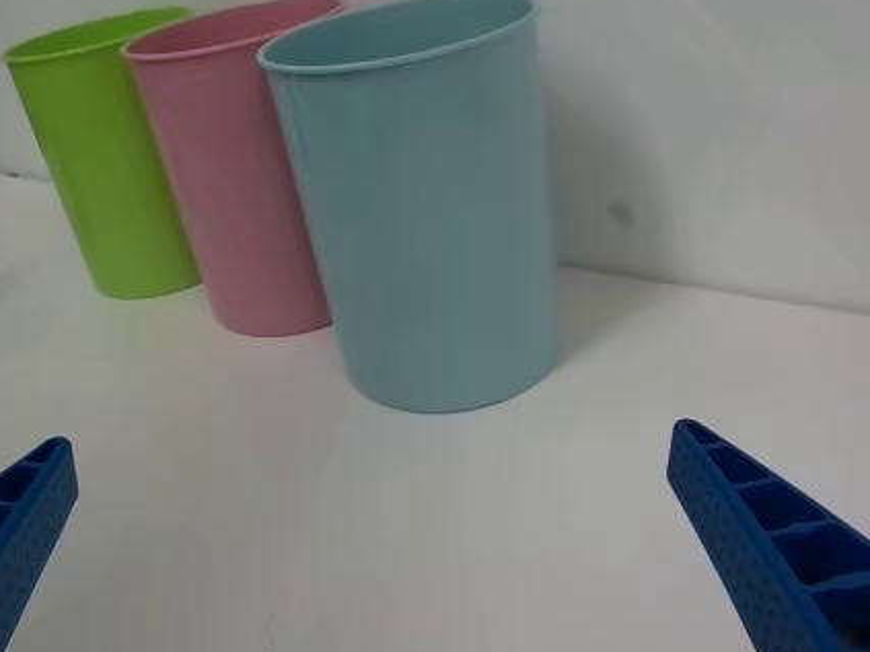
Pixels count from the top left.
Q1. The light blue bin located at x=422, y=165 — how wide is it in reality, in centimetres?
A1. 13.8

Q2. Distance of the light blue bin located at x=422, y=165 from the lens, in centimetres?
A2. 41.8

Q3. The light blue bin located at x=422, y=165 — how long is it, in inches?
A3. 10.4

